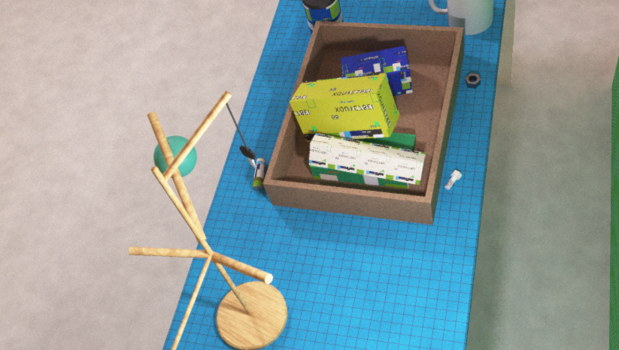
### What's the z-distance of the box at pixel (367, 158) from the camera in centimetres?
126

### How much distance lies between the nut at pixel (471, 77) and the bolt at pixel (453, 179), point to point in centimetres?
24

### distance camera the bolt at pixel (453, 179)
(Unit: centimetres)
130

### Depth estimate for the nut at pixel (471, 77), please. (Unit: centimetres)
142

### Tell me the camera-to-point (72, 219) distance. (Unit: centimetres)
227

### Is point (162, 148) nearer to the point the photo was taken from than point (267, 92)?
yes

